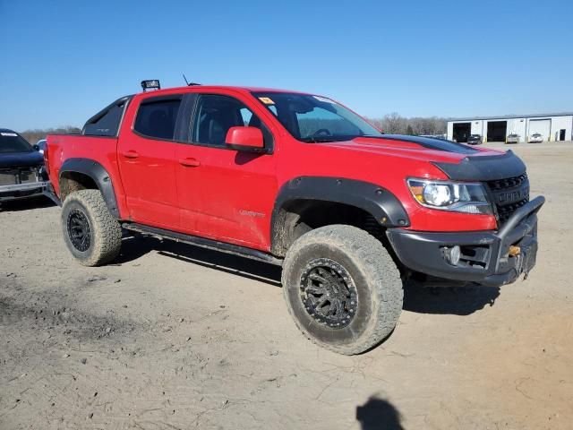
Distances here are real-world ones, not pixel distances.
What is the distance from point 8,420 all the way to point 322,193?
2.39 m

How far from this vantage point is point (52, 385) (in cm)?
301

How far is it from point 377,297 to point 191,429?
142cm

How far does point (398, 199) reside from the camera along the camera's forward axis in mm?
3051

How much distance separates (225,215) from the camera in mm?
4070

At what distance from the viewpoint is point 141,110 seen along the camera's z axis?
16.3ft

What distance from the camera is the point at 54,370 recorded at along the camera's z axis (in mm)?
3197

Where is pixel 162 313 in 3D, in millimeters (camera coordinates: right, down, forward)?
(-1131, 894, 4223)

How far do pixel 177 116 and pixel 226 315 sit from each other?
196cm

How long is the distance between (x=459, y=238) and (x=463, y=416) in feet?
3.45

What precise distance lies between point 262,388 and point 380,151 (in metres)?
1.80

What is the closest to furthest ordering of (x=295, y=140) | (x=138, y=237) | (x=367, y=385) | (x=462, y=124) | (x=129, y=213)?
(x=367, y=385)
(x=295, y=140)
(x=129, y=213)
(x=138, y=237)
(x=462, y=124)

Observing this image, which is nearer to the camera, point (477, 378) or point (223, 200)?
point (477, 378)

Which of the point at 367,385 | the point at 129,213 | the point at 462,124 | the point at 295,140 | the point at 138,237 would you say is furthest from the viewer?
the point at 462,124

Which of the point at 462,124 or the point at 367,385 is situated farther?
the point at 462,124

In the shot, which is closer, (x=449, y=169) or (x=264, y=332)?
(x=449, y=169)

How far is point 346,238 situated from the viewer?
3.26 meters

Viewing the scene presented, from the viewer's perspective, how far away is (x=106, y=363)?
10.8ft

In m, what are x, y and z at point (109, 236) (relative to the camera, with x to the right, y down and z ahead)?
(-2.04, 0.24, 5.34)

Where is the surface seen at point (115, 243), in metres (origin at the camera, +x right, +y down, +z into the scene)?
(-2.01, 0.33, 5.41)

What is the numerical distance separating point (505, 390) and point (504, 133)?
7721 centimetres

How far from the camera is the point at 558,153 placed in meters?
29.1

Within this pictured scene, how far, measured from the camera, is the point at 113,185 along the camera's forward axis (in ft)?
16.8
